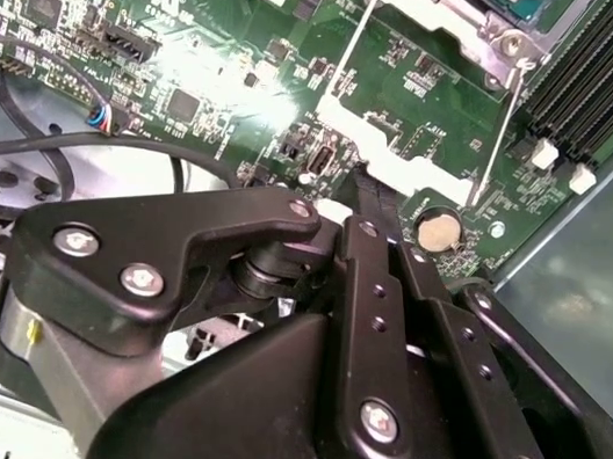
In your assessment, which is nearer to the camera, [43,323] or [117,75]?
[43,323]

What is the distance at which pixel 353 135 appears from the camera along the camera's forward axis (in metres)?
0.142

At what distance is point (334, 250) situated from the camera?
0.378 feet

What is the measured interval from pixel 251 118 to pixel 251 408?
0.146 m

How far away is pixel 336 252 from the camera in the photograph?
0.113 meters

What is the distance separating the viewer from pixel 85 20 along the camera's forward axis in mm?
174

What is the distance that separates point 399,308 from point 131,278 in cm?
5.1

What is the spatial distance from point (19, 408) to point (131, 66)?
0.134 meters

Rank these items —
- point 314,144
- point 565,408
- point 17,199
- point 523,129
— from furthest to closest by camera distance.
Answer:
1. point 17,199
2. point 314,144
3. point 523,129
4. point 565,408

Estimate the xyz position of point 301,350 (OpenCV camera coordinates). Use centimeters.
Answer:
(-0.1, 2.1, 7.9)

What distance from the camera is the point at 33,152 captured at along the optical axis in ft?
0.725

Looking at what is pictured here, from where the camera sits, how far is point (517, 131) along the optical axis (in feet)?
0.598

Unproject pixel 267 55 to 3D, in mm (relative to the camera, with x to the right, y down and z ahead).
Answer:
(-15, -67, 178)

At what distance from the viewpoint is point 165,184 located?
0.223 m

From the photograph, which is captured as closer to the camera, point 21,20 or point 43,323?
point 43,323

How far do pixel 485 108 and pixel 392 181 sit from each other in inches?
2.57

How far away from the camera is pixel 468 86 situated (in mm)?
177
